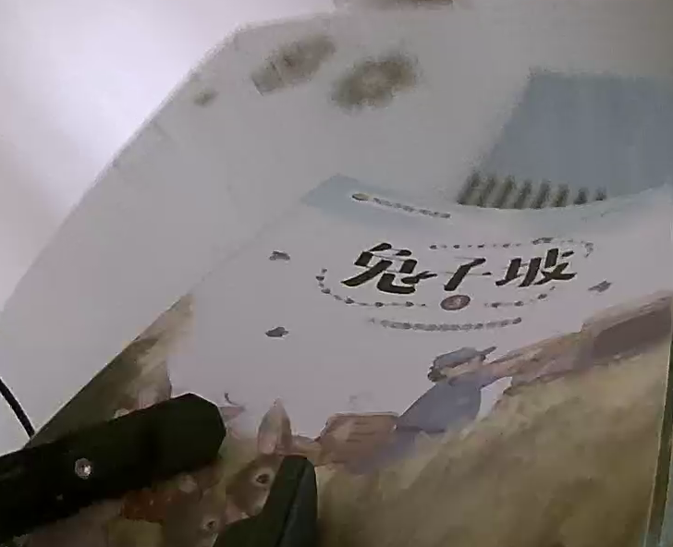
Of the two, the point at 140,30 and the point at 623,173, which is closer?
the point at 623,173

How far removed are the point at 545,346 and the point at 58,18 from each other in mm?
1423

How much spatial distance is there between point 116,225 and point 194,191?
9.1 centimetres

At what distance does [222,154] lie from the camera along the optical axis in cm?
46.2

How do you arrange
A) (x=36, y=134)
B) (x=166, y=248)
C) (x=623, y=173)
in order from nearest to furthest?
(x=623, y=173) < (x=166, y=248) < (x=36, y=134)

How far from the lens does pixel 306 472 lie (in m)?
0.105

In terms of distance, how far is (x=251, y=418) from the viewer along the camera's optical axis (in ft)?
0.507

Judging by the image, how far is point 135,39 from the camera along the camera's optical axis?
134.8 centimetres

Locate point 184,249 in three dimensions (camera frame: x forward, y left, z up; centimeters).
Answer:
(40.2, 11.0, 1.8)

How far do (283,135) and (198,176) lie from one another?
3.19 inches

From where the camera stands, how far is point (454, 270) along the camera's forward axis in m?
0.193

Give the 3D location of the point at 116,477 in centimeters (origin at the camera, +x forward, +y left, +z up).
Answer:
(12.9, 5.6, -4.9)

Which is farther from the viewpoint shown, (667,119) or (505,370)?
(667,119)

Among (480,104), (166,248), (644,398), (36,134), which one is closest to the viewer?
(644,398)

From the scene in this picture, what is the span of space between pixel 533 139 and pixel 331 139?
14.9 centimetres

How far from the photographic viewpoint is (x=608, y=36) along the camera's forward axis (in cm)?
34.7

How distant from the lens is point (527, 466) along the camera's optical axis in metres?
0.111

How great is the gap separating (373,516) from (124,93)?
4.822 ft

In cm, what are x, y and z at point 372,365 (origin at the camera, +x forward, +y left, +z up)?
(16.1, -1.0, -2.6)

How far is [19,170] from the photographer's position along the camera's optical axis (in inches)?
47.38

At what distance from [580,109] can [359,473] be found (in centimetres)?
27.5

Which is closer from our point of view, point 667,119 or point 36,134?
point 667,119

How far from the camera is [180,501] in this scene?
5.29 inches
